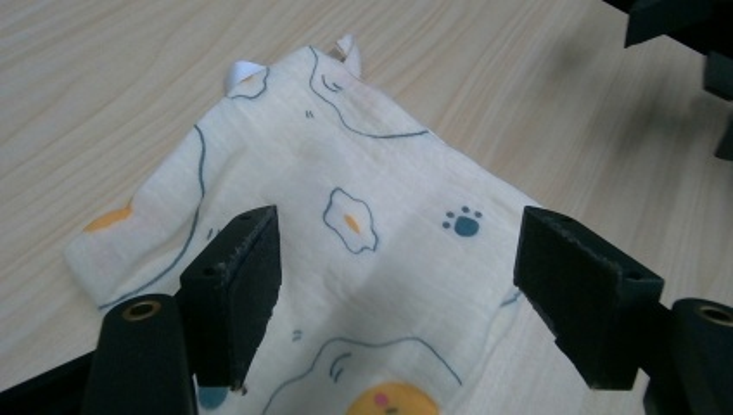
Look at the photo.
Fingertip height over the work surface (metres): 0.053
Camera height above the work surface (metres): 0.154
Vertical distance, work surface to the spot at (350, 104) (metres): 0.016
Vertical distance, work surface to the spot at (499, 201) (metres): 0.016
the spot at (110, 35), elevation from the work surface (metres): 0.000
